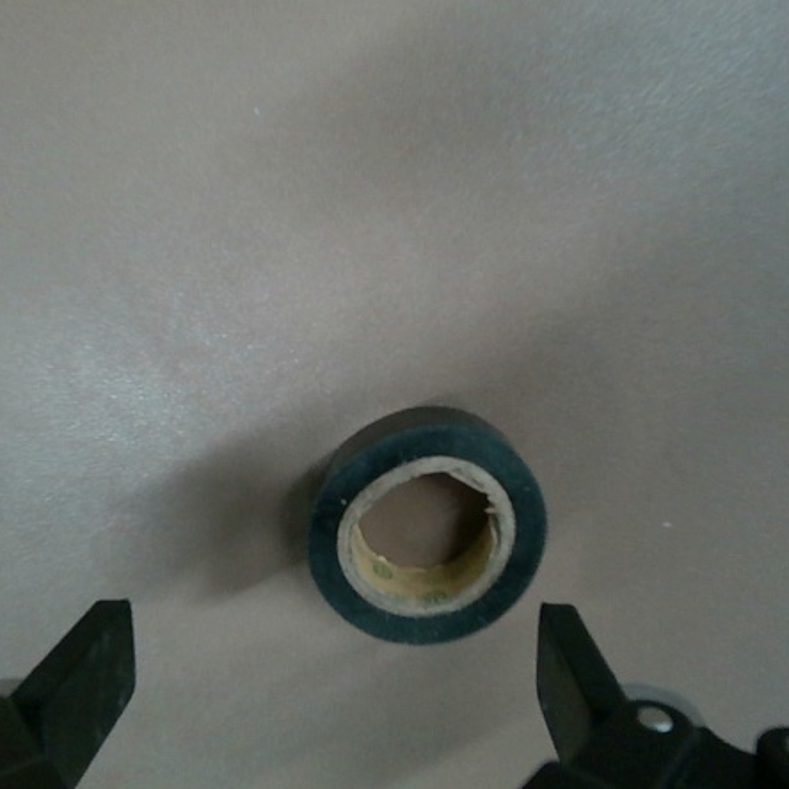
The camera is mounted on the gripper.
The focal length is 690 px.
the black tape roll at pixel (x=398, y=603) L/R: right
